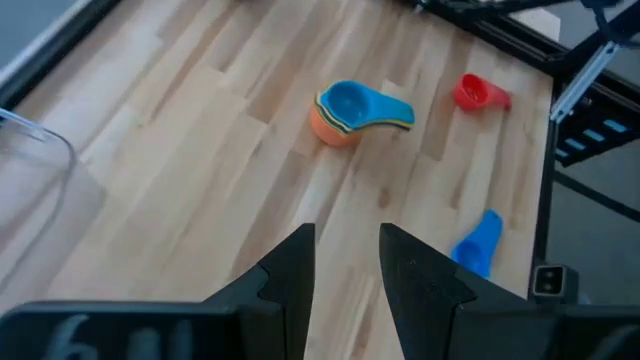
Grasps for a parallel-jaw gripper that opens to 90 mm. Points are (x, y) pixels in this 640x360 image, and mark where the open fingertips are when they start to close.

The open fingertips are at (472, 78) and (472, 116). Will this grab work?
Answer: Yes

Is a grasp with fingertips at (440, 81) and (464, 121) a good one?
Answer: No

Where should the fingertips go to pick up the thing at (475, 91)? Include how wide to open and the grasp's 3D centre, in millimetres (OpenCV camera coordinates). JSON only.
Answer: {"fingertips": [[459, 75], [483, 114]], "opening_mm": 83, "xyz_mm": [264, -156, 571]}

